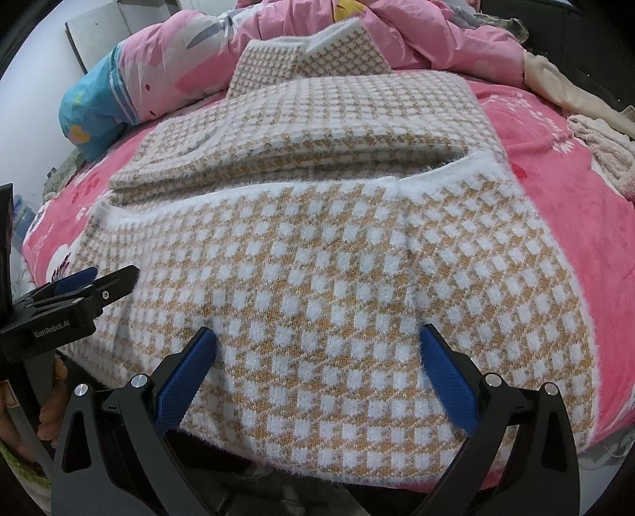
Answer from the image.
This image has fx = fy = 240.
Looking through the camera, the surface at 297,463 is about 8 centimeters away.
Weighing the surface at 122,130 against the surface at 297,353 for camera distance, the nearer is the surface at 297,353.
The depth of the surface at 214,357 is 10 centimeters.
From the lens, the surface at 304,468 is about 8 centimeters away.
The distance between the lens and the surface at 300,421 is 9 centimeters.
The z-distance from the camera to the surface at 343,453 is 8 centimeters.
